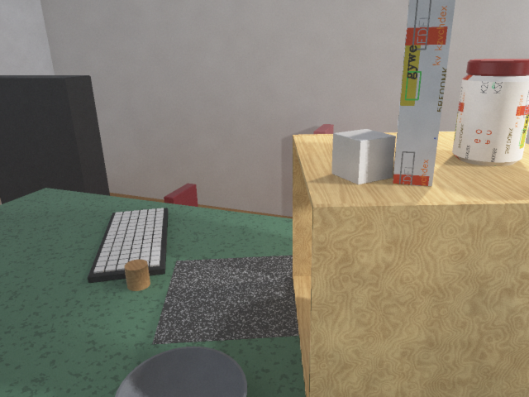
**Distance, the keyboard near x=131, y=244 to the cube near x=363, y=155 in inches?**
Roughly 22.6in

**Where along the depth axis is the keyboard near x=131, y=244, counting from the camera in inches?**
Roughly 32.1in

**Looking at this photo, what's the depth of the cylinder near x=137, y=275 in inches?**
Roughly 26.5in

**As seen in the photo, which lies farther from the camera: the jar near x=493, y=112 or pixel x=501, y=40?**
Pixel x=501, y=40

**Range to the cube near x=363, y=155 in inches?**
Roughly 15.2in

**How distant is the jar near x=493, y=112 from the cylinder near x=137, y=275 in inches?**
Roughly 21.8in

